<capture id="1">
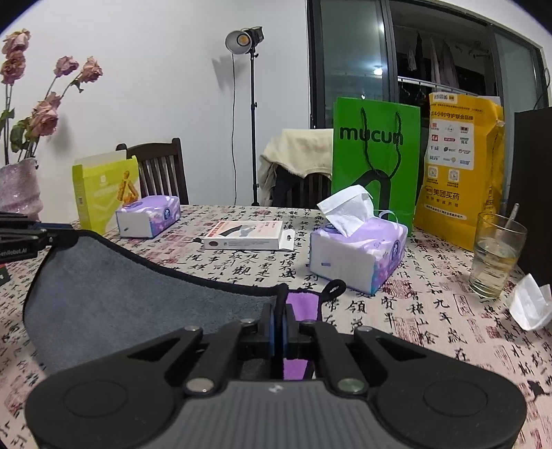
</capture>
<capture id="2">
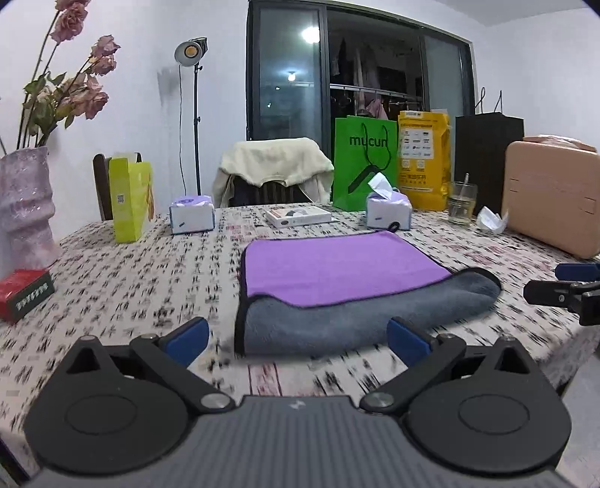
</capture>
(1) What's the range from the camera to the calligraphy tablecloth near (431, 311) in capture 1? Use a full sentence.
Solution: From the lens, the calligraphy tablecloth near (431, 311) in capture 1 is about 26.3 cm away.
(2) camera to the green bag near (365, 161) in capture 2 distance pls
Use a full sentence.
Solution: In camera coordinates, the green bag near (365, 161) in capture 2 has a depth of 74.1 cm.
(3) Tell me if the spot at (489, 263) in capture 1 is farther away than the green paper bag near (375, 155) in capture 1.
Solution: No.
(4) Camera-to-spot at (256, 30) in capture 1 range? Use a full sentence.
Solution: The camera sees the spot at (256, 30) in capture 1 at a depth of 125.6 cm.
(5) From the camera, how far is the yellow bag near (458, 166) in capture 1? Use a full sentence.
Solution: From the look of it, the yellow bag near (458, 166) in capture 1 is 38.6 cm from the camera.
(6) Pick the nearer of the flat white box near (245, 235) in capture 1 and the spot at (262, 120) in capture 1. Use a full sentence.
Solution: Depth-wise, of the flat white box near (245, 235) in capture 1 and the spot at (262, 120) in capture 1, the nearer is the flat white box near (245, 235) in capture 1.
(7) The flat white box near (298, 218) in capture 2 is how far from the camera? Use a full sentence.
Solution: The depth at the flat white box near (298, 218) in capture 2 is 61.6 cm.
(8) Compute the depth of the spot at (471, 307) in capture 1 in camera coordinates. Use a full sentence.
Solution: The camera sees the spot at (471, 307) in capture 1 at a depth of 25.7 cm.
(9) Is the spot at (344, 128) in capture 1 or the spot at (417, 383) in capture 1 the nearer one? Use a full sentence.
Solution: For the spot at (344, 128) in capture 1 versus the spot at (417, 383) in capture 1, closer to the camera is the spot at (417, 383) in capture 1.
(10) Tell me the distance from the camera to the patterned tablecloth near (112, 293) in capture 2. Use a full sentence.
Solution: The patterned tablecloth near (112, 293) in capture 2 has a depth from the camera of 31.6 cm.
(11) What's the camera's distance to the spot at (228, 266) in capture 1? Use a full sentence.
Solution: From the lens, the spot at (228, 266) in capture 1 is about 38.3 cm away.
